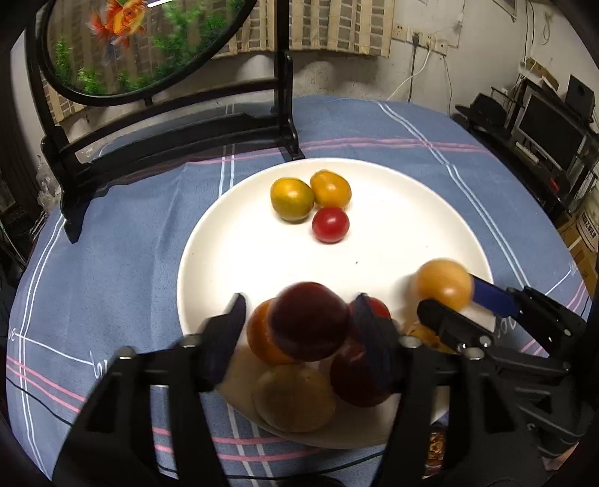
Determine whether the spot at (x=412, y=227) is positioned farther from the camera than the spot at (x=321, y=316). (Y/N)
Y.

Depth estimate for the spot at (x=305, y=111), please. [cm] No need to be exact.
37

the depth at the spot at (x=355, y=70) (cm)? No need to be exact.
74

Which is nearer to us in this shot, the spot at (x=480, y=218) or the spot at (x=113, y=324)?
spot at (x=113, y=324)

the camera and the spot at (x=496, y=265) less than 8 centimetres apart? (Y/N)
N.

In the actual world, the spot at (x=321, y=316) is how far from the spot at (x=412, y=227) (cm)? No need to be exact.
16

